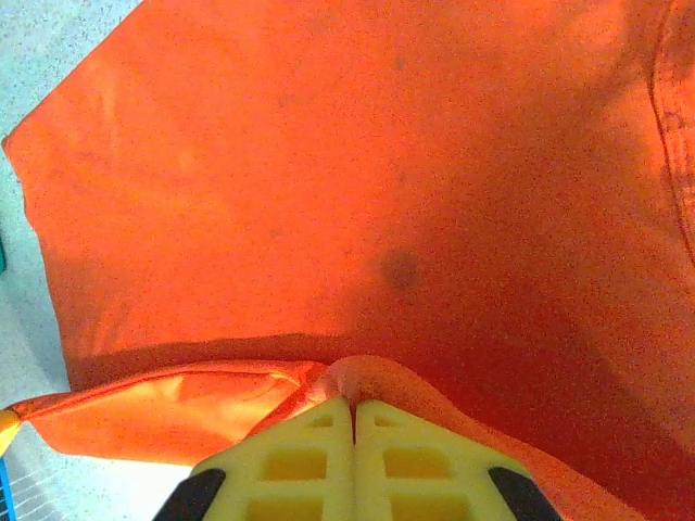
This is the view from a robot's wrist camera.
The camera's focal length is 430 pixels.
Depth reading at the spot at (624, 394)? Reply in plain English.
Maybe 17.9 centimetres.

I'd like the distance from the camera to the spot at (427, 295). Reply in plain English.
That's 22.3 centimetres.

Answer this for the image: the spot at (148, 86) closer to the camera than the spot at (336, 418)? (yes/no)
No.

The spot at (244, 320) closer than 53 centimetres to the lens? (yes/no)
Yes.

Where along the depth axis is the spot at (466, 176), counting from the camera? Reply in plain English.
20.5 centimetres from the camera.

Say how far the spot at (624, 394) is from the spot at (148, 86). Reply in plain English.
It's about 36.8 centimetres.

